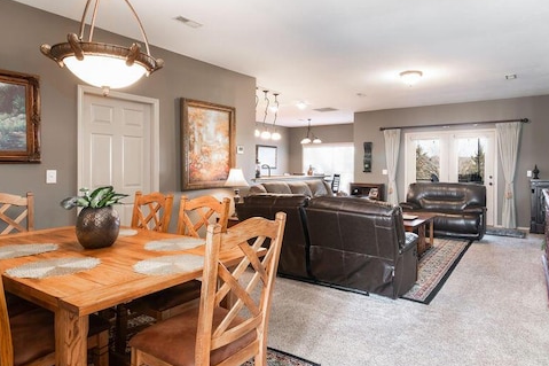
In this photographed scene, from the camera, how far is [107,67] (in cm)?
203

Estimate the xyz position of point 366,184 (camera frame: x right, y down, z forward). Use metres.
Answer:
(2.18, 0.02, 8.31)

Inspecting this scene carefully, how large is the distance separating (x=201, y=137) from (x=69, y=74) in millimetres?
1634

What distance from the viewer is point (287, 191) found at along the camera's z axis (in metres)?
6.99

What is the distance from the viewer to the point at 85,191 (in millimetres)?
2171

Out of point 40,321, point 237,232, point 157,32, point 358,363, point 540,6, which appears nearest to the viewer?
point 237,232

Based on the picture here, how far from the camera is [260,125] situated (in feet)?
36.8

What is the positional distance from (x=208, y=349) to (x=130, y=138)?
3273mm

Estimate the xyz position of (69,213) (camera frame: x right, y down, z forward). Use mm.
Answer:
(-1936, 288, 3575)

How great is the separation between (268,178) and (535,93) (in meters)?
5.22

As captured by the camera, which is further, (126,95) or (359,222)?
(126,95)

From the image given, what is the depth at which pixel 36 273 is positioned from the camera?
165 centimetres

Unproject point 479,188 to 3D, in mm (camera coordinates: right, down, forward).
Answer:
(3524, 100, 5874)

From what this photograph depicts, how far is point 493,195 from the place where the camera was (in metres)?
6.81

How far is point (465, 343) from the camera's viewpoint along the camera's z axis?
7.63 feet

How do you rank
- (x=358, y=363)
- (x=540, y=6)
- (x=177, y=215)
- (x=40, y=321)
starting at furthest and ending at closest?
(x=177, y=215) > (x=540, y=6) > (x=358, y=363) > (x=40, y=321)

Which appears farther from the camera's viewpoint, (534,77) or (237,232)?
(534,77)

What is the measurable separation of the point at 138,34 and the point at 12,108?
1389 millimetres

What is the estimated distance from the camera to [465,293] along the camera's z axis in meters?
3.23

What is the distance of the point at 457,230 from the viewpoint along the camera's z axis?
17.7 feet

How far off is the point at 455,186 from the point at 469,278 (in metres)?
2.87

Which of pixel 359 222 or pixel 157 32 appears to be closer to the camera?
pixel 359 222

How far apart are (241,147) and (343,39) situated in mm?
2285
